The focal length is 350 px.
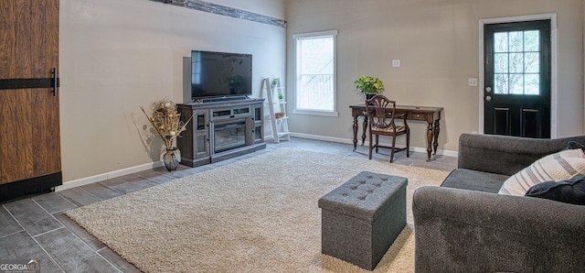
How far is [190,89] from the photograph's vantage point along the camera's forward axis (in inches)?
213

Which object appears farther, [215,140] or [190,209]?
[215,140]

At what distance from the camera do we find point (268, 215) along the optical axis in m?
3.16

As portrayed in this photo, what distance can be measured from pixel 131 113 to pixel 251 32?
2.74 meters

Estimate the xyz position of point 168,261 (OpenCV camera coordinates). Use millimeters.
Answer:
(-828, 834, 2361)

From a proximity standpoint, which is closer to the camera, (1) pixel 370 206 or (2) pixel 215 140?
(1) pixel 370 206

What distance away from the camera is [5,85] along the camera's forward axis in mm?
3447

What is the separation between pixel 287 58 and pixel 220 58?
2127 millimetres

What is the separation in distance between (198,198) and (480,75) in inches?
171

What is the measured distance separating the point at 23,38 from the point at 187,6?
2.27 m

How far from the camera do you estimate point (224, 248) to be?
2.54 m

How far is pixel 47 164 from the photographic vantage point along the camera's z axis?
3.83 metres

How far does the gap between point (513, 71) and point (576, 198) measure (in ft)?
13.9

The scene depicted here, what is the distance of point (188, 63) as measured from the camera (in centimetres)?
533

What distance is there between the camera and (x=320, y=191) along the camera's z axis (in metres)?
3.85

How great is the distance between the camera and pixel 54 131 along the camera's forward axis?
386 centimetres

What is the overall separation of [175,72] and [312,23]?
304 cm

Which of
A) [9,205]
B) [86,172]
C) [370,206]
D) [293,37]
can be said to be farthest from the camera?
[293,37]

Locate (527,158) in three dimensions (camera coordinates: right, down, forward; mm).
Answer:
(1768, 168, 2652)

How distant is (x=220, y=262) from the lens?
7.70 feet

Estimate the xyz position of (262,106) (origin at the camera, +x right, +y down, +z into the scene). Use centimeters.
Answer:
(-52, -52, 624)

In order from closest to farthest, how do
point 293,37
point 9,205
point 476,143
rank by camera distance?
point 476,143, point 9,205, point 293,37

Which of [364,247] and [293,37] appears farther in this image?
[293,37]
